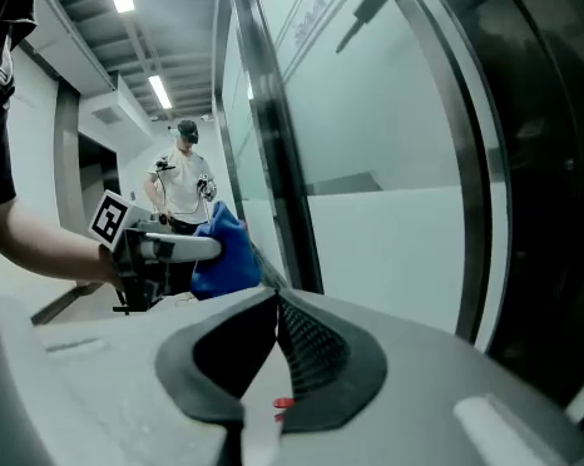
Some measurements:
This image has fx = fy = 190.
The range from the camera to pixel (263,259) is 211.8 cm.
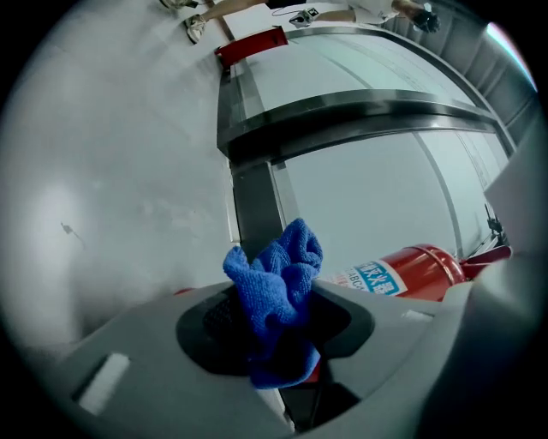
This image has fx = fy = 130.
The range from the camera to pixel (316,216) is 40.8 cm.
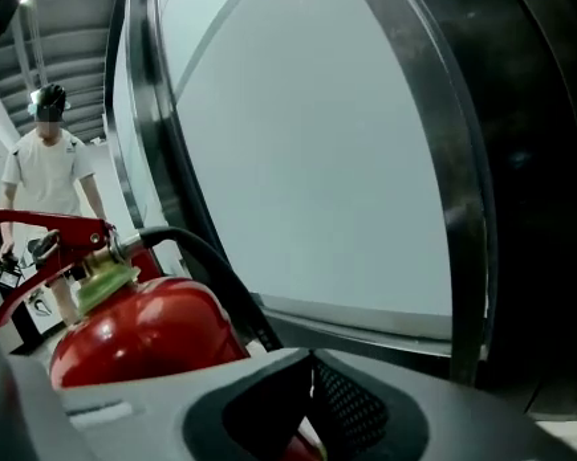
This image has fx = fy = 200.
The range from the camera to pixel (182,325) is 10.1 cm.
